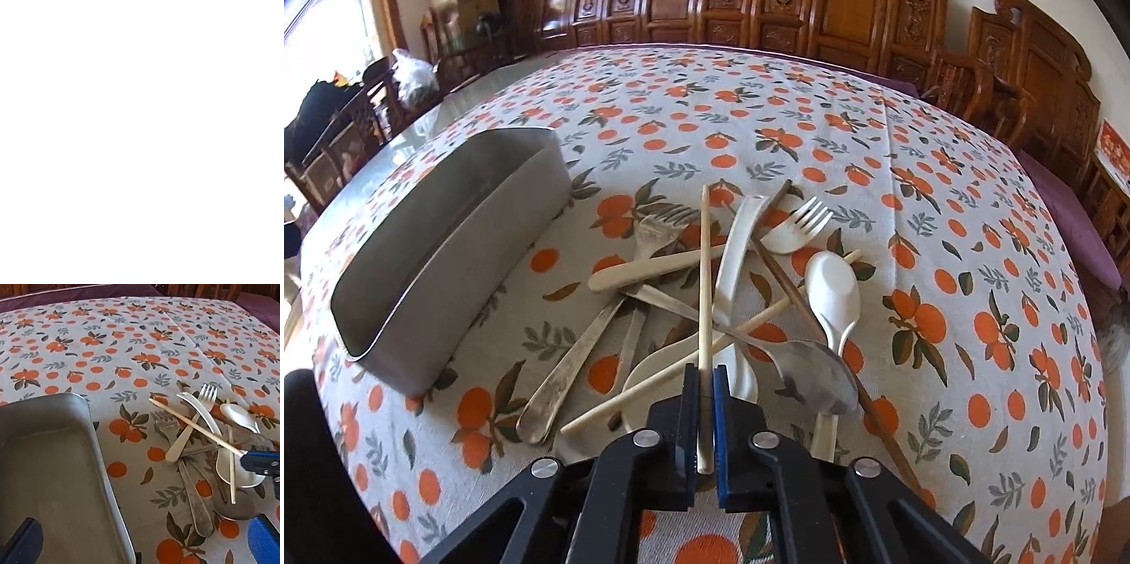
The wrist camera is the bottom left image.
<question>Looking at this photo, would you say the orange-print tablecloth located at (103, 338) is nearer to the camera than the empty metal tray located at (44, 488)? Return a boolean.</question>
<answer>False</answer>
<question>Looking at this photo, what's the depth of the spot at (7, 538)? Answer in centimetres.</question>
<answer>20.8 centimetres.</answer>
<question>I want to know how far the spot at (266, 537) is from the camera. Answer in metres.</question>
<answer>0.091 metres.</answer>
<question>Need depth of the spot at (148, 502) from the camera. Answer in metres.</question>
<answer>0.251 metres.</answer>
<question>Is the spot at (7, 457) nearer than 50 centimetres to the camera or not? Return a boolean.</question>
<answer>True</answer>
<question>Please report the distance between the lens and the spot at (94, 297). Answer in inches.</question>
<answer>40.1 inches.</answer>
